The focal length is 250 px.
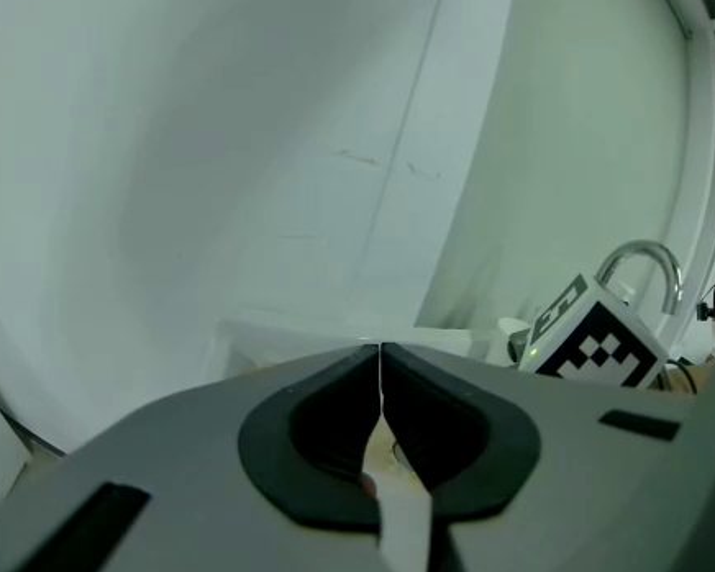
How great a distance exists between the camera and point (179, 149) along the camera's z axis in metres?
0.195

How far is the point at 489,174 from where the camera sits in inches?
15.95

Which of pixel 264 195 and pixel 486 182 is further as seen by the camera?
pixel 486 182

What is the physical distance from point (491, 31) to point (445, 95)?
11.4cm

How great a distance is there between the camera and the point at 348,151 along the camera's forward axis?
0.221m

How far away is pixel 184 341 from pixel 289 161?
0.842ft

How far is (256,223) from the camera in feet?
0.791

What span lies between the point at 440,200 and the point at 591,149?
0.594 meters

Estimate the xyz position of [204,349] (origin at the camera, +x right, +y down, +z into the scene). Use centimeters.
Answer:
(-19.3, 8.7, 29.6)

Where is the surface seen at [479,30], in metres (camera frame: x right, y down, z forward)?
(0.137, -0.287, 0.166)

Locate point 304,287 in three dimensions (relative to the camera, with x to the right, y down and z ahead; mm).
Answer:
(-60, 3, 281)

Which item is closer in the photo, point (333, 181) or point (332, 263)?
point (333, 181)

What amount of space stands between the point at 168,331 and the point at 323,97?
12.93 inches

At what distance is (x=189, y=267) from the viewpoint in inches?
9.87

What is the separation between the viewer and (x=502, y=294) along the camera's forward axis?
0.543m

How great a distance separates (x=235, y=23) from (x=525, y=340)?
1.229ft

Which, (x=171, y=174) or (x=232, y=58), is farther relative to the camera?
(x=171, y=174)

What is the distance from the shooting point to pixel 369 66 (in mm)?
183

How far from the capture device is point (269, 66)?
0.172 meters

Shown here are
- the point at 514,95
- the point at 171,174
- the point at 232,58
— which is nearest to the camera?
the point at 232,58

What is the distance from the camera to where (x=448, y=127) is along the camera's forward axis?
0.719 ft

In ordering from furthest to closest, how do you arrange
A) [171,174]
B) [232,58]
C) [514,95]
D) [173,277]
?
1. [514,95]
2. [173,277]
3. [171,174]
4. [232,58]

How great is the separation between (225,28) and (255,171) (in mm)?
152
